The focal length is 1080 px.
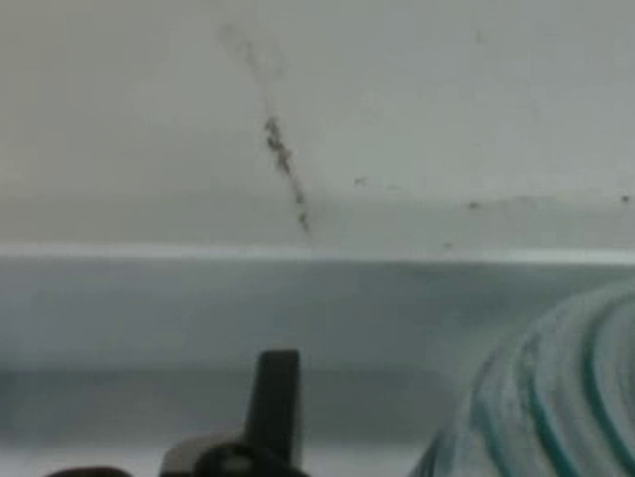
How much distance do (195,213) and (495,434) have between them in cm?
15.8

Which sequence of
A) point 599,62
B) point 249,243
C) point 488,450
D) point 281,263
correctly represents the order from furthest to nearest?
point 599,62 > point 249,243 > point 281,263 > point 488,450

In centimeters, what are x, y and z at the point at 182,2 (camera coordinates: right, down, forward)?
(-4.5, -7.8, 35.9)

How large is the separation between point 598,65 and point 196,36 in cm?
13.5

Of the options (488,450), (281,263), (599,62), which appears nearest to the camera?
(488,450)

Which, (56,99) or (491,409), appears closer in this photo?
(491,409)

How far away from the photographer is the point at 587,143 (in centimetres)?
35.2

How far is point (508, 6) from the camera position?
372mm

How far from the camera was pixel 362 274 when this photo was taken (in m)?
0.26

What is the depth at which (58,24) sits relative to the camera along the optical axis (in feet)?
1.15

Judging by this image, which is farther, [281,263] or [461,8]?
[461,8]

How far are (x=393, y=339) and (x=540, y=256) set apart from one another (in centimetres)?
5.1

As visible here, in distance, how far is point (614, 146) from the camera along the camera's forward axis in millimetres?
353

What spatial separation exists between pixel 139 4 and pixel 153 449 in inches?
5.79

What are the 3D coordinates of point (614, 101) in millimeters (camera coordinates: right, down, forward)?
(99, -46, 360)

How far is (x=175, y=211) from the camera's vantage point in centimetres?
32.6

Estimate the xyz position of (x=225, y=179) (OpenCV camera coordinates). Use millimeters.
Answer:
(-28, -18, 332)

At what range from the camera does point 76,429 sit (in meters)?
0.29

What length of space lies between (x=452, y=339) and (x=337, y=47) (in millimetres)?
115

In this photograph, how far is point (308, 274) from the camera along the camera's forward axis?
0.846 feet

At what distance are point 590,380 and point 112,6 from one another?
0.777 feet

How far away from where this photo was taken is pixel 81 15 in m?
0.35

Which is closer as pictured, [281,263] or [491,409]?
[491,409]
